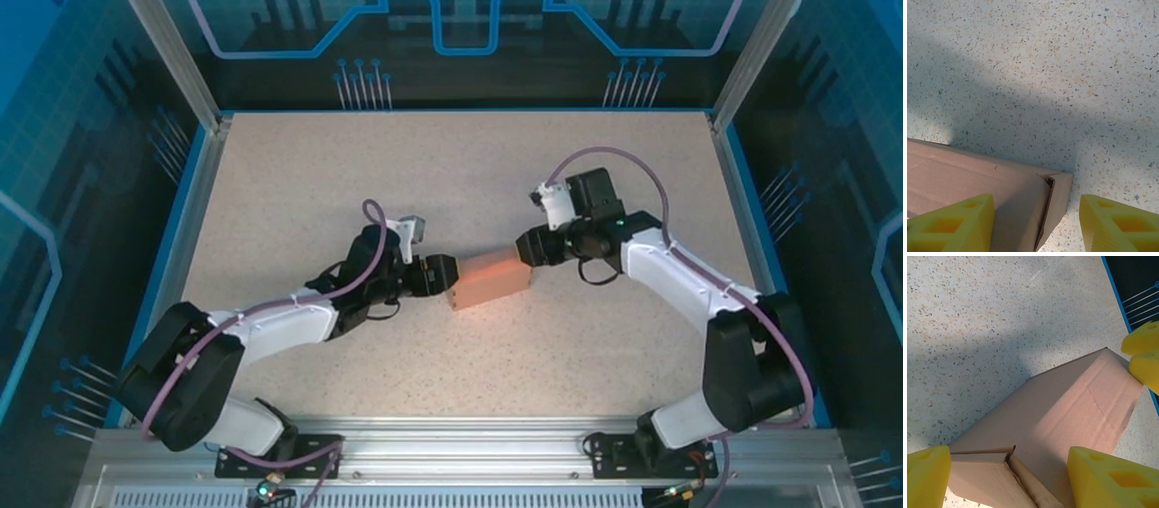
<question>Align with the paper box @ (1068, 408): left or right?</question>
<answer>Looks like right.</answer>
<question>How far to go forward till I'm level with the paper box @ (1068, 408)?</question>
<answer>3.5 cm ahead.</answer>
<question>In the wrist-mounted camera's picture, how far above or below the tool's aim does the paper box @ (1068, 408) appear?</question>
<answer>Shift 0.3 cm up to line up.</answer>
